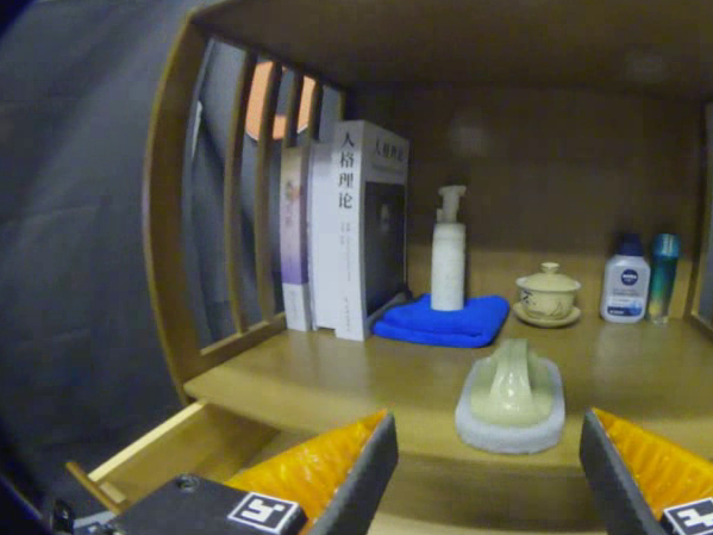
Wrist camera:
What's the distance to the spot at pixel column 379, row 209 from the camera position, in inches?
The range from the camera to the spot at pixel column 379, row 209 is 17.5 inches.
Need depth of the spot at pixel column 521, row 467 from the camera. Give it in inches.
The range from the camera to the spot at pixel column 521, row 467 is 7.2 inches.
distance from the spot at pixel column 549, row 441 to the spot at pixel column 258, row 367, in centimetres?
The direct distance between the spot at pixel column 549, row 441 and the spot at pixel column 258, row 367 works out to 27.0 centimetres.
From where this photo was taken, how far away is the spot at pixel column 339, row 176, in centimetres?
Measured from the camera, the spot at pixel column 339, row 176 is 39.7 centimetres away.
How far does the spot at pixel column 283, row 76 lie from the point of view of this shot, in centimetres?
In camera coordinates, the spot at pixel column 283, row 76 has a depth of 41.0 centimetres.
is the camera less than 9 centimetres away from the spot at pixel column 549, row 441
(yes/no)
No
